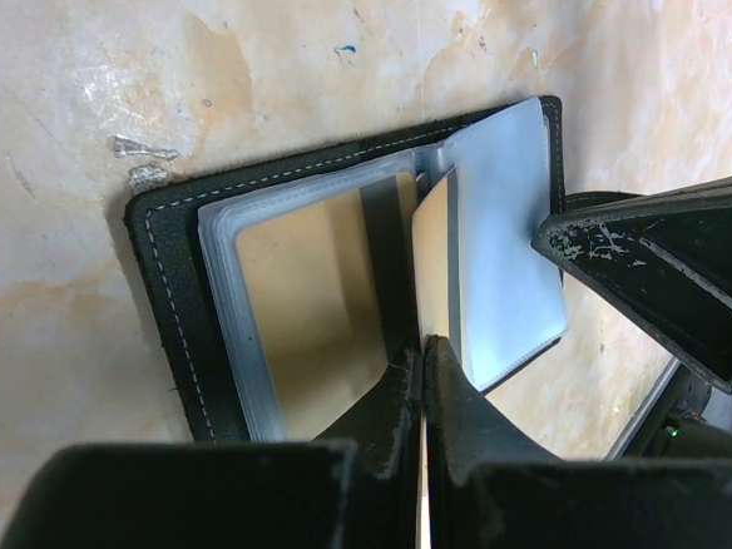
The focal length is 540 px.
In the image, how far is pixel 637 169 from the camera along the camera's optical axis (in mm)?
261

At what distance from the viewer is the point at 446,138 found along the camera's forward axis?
160mm

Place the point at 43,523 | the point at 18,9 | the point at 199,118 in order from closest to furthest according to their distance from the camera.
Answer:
1. the point at 43,523
2. the point at 18,9
3. the point at 199,118

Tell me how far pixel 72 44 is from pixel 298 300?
69mm

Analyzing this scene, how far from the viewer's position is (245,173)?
0.400ft

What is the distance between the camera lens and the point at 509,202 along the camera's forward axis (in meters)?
0.185

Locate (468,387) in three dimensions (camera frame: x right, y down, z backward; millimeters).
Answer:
(20, 22, -103)

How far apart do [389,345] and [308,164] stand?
0.060 meters

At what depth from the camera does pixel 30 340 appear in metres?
0.105

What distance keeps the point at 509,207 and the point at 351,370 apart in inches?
3.16

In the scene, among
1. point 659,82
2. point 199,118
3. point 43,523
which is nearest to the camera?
point 43,523

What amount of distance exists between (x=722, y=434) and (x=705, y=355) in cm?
22.2

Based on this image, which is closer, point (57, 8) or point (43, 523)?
point (43, 523)

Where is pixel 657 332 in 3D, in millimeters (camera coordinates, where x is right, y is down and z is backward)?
(96, 19, -169)

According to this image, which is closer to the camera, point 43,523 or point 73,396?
point 43,523

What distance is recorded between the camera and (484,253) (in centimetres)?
18.1

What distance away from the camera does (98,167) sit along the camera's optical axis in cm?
10.6

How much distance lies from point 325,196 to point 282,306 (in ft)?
0.095

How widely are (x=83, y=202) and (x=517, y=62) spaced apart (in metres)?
0.140

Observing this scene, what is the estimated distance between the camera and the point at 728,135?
1.143ft

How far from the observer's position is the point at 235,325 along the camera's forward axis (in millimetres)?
125

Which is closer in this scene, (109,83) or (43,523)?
(43,523)

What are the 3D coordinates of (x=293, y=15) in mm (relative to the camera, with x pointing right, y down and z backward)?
(-16, -58, -125)
